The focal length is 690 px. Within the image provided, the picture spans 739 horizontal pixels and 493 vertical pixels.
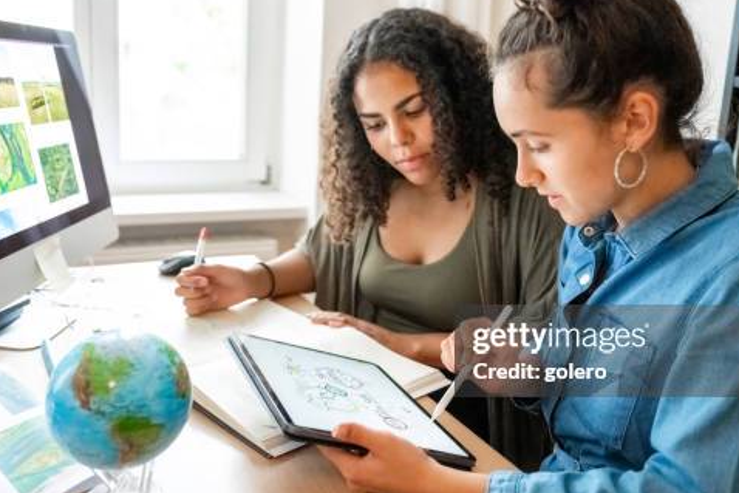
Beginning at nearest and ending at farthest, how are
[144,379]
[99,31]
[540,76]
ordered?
[144,379]
[540,76]
[99,31]

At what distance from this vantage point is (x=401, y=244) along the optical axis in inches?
52.4

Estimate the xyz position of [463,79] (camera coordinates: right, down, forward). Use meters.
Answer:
(0.17, -0.31, 1.29)

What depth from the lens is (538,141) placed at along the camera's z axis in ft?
2.54

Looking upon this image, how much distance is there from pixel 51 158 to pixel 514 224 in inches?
30.4

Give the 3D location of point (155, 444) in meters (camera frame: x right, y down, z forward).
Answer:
(-0.18, 0.16, 0.57)

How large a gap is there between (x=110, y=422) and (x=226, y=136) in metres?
1.88

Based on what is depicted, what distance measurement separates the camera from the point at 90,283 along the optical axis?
4.39 ft

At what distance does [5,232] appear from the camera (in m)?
0.93

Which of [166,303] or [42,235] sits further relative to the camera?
[166,303]

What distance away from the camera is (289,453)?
0.75 meters

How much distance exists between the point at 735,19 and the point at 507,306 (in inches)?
27.6

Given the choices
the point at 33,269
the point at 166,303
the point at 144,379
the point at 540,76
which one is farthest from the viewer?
the point at 166,303

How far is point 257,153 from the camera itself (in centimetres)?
236

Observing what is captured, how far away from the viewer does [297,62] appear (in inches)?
86.9

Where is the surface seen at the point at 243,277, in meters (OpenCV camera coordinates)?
(-0.23, 0.06, 1.25)

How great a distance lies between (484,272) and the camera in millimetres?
1217

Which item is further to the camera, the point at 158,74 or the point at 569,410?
the point at 158,74

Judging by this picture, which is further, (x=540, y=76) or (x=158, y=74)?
(x=158, y=74)

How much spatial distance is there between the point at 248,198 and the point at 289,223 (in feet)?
0.51

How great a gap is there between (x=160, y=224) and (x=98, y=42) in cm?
57

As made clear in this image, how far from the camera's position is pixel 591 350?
84cm

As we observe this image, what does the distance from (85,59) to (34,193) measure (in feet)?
3.89
